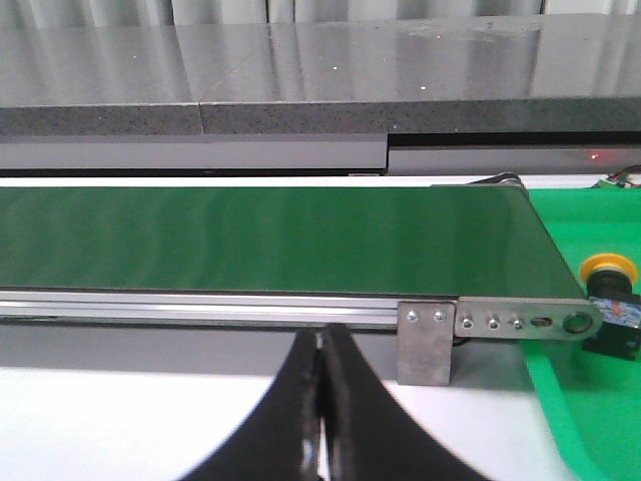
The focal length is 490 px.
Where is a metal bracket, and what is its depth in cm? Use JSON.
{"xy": [426, 342], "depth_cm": 31.1}
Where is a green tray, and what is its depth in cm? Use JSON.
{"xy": [586, 422], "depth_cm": 29.8}
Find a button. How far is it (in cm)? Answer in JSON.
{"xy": [611, 306], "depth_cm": 34.2}
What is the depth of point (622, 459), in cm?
27.7
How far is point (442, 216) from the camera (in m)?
0.382
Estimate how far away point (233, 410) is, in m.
0.322
